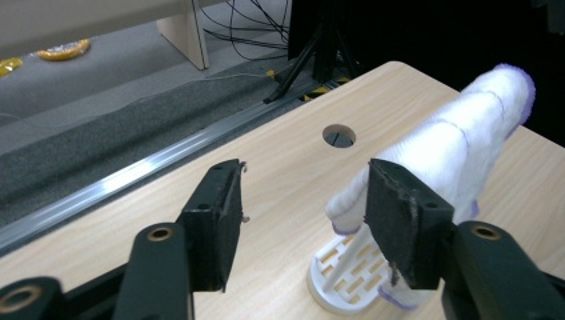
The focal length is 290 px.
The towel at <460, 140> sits 14cm from the camera.
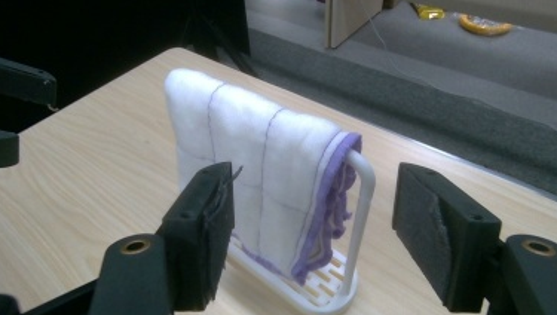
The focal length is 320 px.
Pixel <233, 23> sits 154cm from the camera.
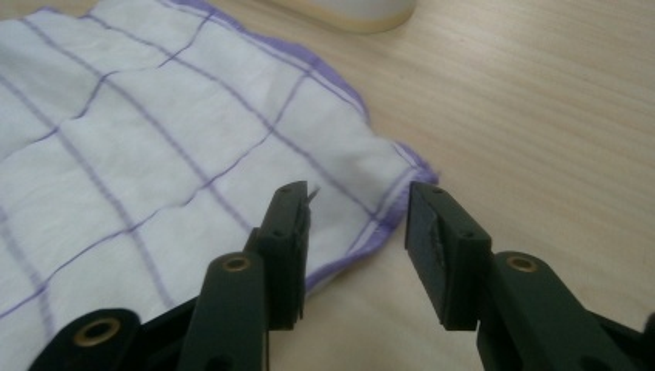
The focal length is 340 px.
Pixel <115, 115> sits 19cm from the camera.
